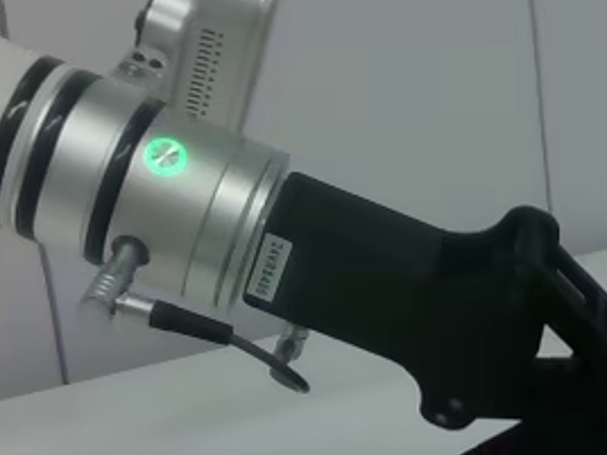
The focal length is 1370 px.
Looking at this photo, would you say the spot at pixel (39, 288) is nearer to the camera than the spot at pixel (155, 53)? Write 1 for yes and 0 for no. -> 0
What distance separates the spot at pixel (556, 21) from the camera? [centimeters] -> Around 106.5 centimeters
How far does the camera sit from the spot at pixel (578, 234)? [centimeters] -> Around 109.4 centimeters
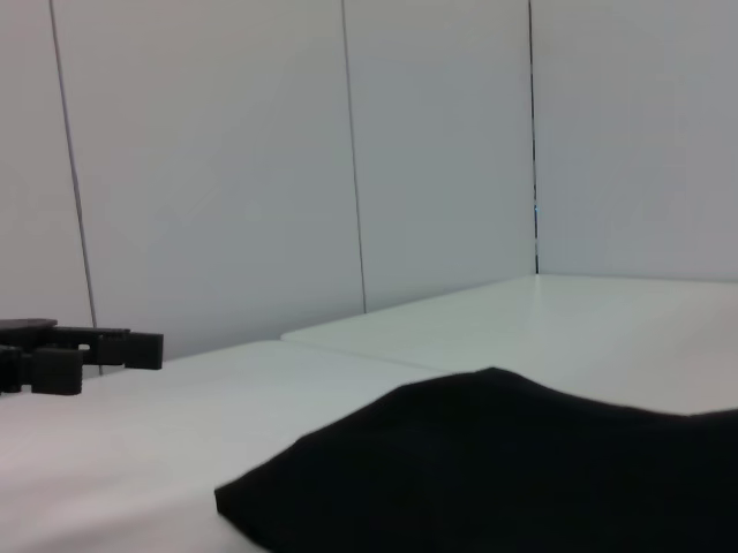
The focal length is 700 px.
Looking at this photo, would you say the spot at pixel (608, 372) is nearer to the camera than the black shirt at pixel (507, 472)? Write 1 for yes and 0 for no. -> 0
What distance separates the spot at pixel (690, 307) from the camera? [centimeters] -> Around 88.5 centimeters
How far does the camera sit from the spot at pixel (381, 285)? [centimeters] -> Around 110.5 centimeters
